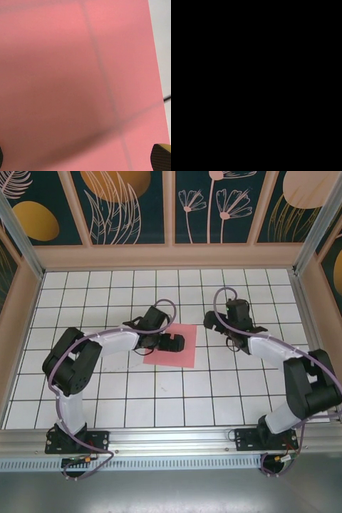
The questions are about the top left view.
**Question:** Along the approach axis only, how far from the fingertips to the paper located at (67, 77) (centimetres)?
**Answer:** Still 3.6 centimetres.

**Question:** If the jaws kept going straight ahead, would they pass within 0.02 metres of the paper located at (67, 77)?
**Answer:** No.

